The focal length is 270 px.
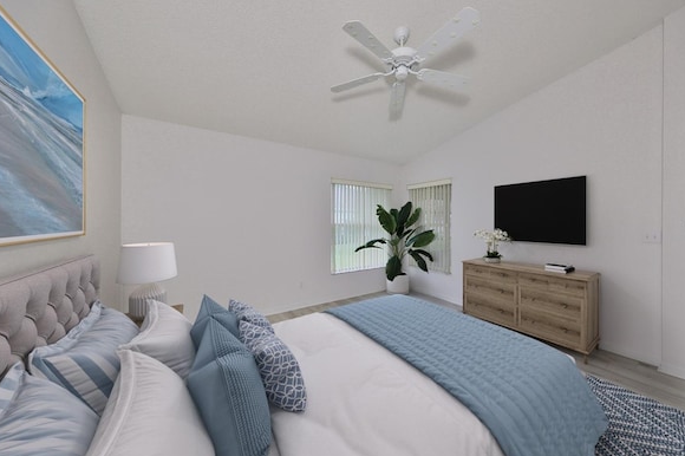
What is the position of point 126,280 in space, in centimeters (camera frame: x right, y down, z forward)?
(-140, 34, 182)

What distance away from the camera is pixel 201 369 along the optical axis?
975mm

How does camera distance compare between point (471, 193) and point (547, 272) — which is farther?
point (471, 193)

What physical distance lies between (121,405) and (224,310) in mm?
781

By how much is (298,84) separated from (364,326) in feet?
7.53

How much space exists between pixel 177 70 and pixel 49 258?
179 centimetres

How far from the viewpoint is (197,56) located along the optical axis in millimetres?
2184

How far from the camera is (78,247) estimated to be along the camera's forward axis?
1.63 meters

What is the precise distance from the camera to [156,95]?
8.39 feet

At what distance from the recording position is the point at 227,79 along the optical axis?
2.48 m

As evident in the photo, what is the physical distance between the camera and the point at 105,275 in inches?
85.2

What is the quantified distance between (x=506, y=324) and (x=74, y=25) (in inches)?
173

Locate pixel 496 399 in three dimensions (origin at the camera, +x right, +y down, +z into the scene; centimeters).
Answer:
(63, 70, 110)

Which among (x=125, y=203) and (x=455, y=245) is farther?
(x=455, y=245)

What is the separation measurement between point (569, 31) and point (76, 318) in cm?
398

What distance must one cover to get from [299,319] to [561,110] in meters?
3.48

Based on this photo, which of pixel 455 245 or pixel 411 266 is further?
pixel 411 266

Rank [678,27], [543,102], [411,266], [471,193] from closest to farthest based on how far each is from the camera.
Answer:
1. [678,27]
2. [543,102]
3. [471,193]
4. [411,266]

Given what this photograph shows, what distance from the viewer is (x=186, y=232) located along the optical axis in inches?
123

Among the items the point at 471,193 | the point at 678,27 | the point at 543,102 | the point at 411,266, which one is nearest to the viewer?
the point at 678,27

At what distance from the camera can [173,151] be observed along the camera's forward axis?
3.03m

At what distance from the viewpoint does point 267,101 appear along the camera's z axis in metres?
2.84

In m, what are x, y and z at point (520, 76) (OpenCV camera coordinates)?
(1.90, -1.62, 2.80)
